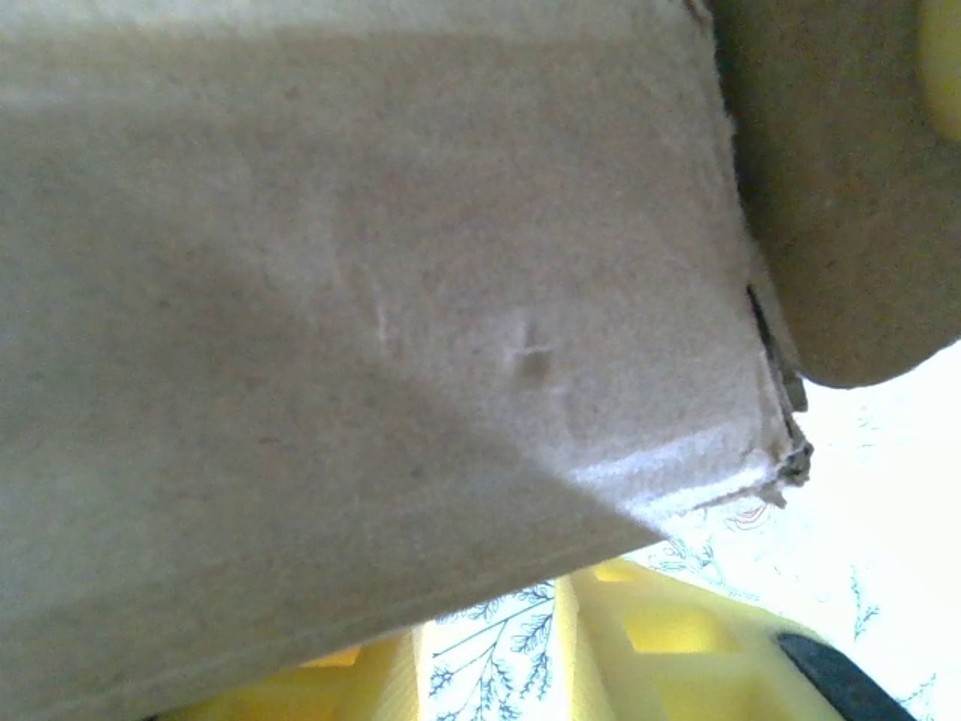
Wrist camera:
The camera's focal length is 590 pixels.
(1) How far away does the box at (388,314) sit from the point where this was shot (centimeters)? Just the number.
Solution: 5.8
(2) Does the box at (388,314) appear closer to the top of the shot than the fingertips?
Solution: yes
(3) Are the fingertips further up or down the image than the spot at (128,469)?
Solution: down
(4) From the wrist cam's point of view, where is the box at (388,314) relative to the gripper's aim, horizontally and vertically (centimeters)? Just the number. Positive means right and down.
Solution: (-1.1, -5.1)
